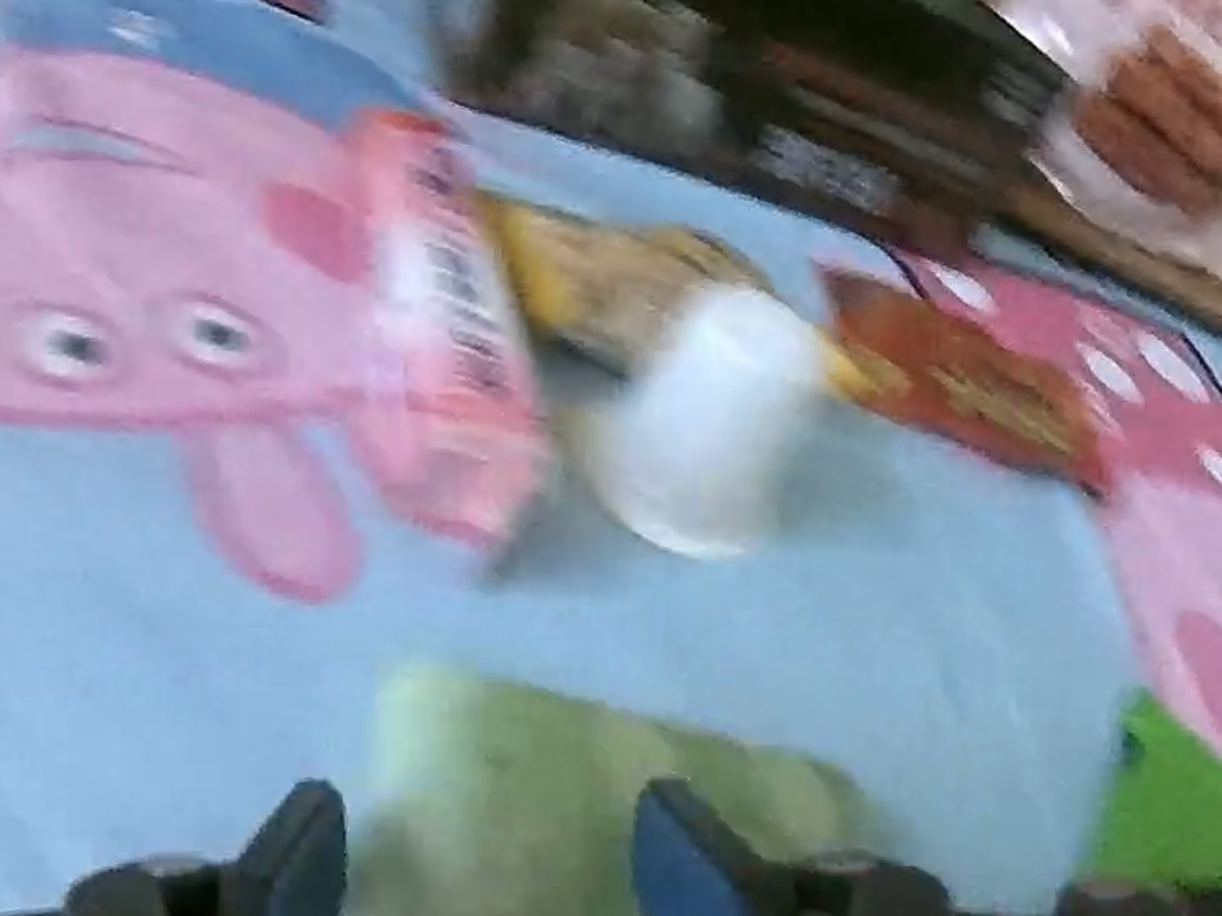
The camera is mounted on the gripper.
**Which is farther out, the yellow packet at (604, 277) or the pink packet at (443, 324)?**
yellow packet

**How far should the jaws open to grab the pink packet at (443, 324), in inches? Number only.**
1.2

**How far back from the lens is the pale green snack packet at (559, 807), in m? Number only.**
0.155

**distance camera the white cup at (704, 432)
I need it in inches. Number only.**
8.9

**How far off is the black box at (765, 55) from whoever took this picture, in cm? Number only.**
33.5

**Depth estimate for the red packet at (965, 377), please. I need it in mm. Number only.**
320

